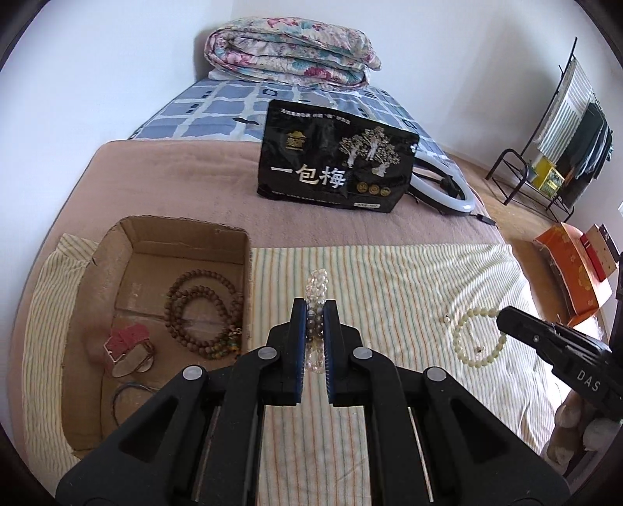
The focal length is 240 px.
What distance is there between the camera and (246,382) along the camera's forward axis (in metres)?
0.062

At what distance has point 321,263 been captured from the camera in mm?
311

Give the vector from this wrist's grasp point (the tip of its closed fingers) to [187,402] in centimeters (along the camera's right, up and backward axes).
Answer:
(-3.6, -1.1, 7.9)

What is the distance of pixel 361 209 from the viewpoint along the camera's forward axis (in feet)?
1.319

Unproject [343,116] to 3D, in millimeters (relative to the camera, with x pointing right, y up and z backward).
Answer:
(42, 180, -299)

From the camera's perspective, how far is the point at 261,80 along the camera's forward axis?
2.695ft

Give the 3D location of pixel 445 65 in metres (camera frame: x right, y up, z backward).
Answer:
(0.899, 1.220, -1.089)

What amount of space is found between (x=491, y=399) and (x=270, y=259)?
0.384 meters

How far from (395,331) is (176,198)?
367mm

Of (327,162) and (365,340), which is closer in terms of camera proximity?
(365,340)

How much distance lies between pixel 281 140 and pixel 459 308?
361 millimetres

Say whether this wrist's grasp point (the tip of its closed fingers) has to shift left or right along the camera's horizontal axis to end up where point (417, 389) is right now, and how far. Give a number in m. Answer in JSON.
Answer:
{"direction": "right", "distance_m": 0.034}

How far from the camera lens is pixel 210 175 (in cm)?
37.6

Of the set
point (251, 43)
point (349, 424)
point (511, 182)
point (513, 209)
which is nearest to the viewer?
point (349, 424)

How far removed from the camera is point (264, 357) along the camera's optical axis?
7.5 centimetres

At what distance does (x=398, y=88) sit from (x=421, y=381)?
171.2 centimetres

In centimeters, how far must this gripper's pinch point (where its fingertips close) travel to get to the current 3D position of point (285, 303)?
14.2

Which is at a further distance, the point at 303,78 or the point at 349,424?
the point at 303,78

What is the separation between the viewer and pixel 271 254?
0.302 m

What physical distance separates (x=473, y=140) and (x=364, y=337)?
2078mm

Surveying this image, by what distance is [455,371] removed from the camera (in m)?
0.245

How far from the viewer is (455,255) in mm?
385

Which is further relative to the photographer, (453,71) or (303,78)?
(453,71)

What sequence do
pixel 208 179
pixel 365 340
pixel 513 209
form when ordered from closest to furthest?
pixel 365 340, pixel 208 179, pixel 513 209

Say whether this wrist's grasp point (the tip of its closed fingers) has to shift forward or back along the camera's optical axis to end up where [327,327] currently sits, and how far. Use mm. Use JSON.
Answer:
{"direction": "back", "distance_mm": 34}

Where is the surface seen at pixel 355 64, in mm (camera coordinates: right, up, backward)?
(182, 764, -794)

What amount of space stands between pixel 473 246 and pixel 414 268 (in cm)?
18.9
